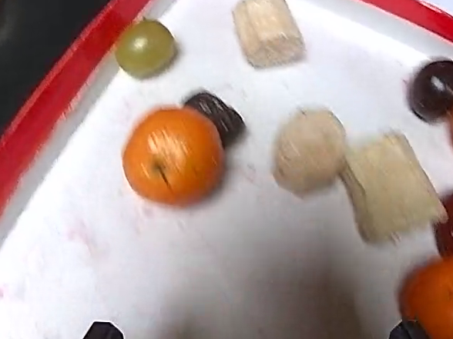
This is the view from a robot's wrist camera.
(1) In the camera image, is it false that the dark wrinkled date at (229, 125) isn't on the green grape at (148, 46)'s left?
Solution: no
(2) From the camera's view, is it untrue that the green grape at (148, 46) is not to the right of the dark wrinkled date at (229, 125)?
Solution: no
